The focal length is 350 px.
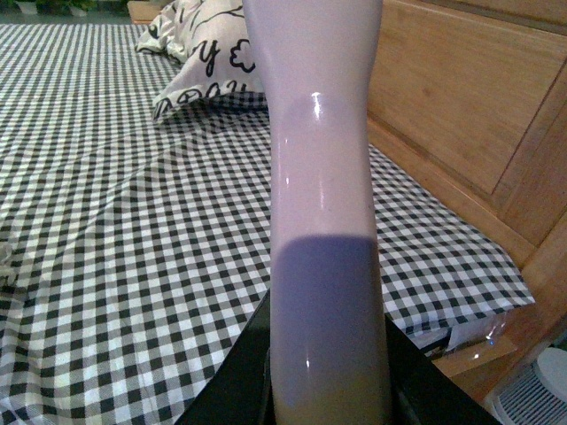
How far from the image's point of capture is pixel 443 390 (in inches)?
2.49

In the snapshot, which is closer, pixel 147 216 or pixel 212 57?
pixel 147 216

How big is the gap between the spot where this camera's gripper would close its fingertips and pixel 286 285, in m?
0.03

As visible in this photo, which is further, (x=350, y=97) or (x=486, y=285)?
(x=486, y=285)

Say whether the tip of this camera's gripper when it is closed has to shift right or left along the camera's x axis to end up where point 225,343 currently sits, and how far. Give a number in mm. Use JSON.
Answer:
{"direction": "left", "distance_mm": 61}

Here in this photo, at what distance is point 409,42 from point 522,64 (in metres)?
0.21

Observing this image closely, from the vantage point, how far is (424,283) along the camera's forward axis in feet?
1.28

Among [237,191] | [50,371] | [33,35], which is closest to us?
[50,371]

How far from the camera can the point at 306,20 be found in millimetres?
88

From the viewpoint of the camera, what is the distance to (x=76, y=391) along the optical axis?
0.28 meters

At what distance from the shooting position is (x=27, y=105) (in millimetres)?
691

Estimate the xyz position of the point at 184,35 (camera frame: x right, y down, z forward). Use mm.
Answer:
(-220, -403, 780)

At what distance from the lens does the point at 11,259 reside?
0.38 m

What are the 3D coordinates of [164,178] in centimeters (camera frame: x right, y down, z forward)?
(-17.7, -5.7, 52.3)

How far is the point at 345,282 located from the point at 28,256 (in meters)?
0.43

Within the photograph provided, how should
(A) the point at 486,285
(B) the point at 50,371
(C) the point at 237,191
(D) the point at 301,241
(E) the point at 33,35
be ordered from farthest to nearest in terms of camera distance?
(E) the point at 33,35 > (C) the point at 237,191 > (A) the point at 486,285 > (B) the point at 50,371 > (D) the point at 301,241

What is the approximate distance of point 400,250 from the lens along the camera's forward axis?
43.3 cm

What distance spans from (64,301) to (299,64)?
14.19 inches

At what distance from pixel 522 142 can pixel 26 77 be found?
989mm

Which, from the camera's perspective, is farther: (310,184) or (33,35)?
(33,35)

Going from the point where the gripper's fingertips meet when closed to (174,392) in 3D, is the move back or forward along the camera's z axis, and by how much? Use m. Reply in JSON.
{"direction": "forward", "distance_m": 0.188}

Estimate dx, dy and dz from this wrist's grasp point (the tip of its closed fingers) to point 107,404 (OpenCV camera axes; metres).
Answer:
(-0.147, 0.126, 0.176)

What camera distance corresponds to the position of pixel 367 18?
0.09 metres

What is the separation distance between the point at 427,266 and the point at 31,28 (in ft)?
4.54

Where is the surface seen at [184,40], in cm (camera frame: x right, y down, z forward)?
(-22.1, -39.4, 78.2)

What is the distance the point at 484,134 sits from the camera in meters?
0.47

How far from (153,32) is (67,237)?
757 millimetres
